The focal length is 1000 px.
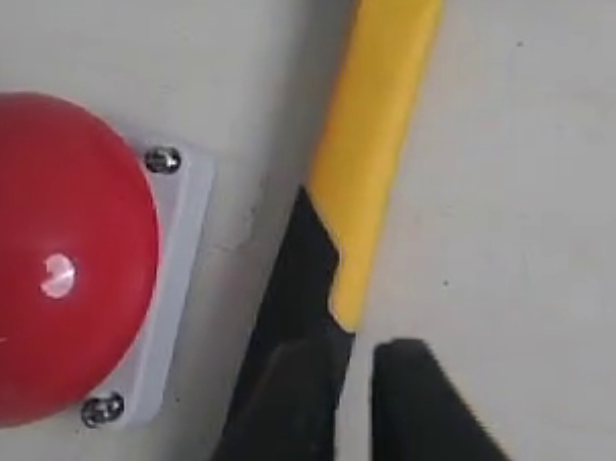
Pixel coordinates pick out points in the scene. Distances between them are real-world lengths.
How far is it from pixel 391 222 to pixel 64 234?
9.5cm

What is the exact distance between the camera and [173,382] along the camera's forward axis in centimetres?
10.6

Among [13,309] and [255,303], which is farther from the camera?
[255,303]

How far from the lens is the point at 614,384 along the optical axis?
0.927 feet

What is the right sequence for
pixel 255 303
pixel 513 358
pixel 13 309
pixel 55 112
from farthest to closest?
1. pixel 255 303
2. pixel 55 112
3. pixel 13 309
4. pixel 513 358

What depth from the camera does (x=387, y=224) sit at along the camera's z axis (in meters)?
0.297

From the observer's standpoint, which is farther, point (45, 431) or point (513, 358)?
point (45, 431)

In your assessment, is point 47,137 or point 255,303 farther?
point 255,303

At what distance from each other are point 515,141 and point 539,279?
0.132 feet

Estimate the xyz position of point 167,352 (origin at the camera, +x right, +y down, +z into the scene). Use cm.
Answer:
(-4.2, 3.6, 30.6)

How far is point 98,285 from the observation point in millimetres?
261

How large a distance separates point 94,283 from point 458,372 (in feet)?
0.350

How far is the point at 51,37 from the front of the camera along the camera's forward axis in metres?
0.322

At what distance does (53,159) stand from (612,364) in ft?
0.532

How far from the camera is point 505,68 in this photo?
11.43 inches

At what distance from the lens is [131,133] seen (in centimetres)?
31.5

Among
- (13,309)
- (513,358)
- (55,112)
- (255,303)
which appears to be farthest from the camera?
(255,303)

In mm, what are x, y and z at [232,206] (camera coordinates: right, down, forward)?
(-23, -8, 308)

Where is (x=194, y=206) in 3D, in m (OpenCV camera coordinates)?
(-0.034, -0.007, 0.303)

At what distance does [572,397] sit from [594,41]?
0.102 metres

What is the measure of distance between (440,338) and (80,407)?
0.368 feet

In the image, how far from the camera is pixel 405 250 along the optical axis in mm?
296

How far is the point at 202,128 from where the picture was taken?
310 mm
